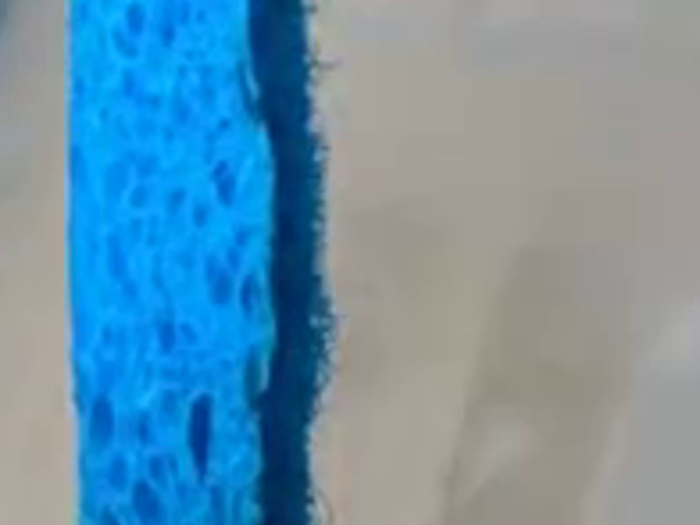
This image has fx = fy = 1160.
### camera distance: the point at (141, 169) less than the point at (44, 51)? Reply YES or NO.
YES

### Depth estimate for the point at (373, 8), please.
9.2 in

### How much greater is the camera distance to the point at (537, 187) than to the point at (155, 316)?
5.6 in

